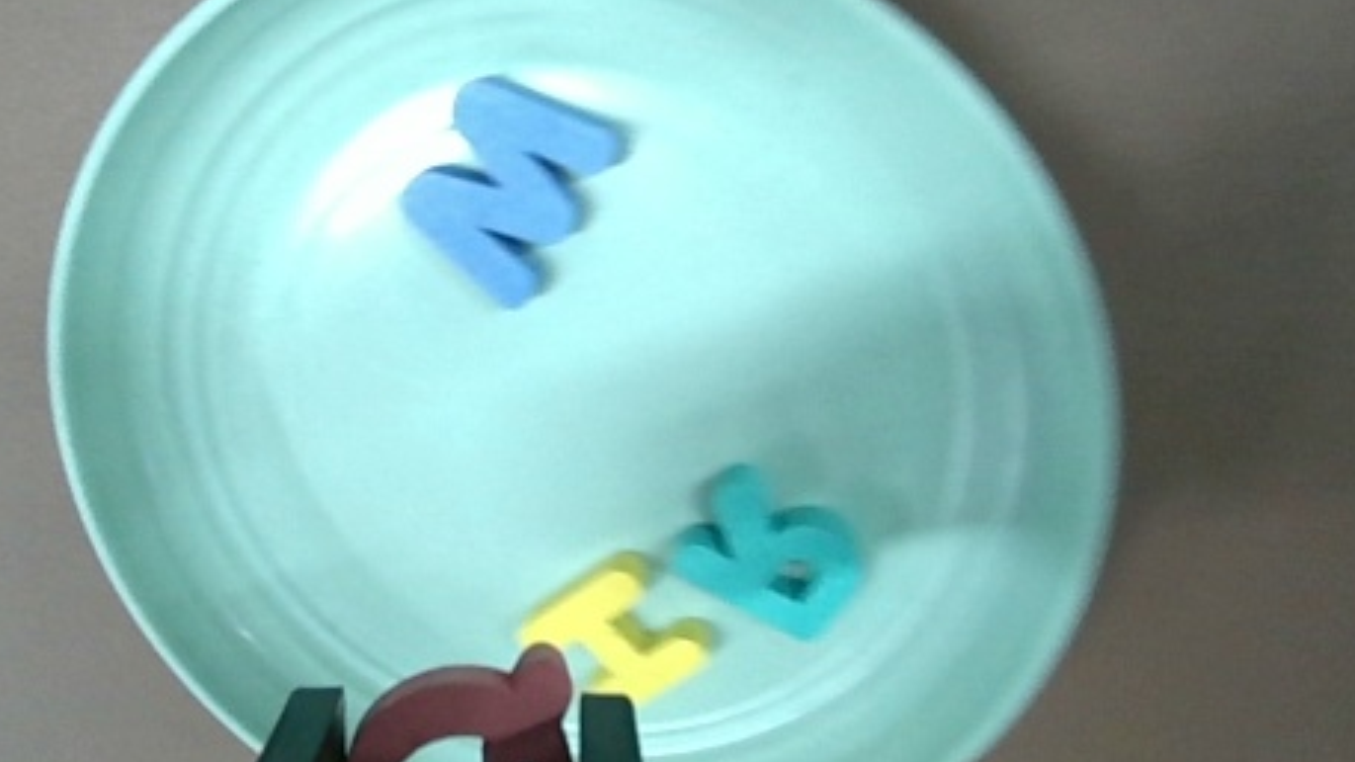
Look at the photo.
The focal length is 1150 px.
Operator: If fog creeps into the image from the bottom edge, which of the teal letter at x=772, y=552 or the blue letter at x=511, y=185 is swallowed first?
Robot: the teal letter
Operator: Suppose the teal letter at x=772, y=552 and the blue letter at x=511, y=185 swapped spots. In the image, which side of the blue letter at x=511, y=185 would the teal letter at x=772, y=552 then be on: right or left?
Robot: left
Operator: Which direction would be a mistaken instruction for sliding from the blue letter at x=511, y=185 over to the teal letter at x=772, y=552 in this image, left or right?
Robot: left
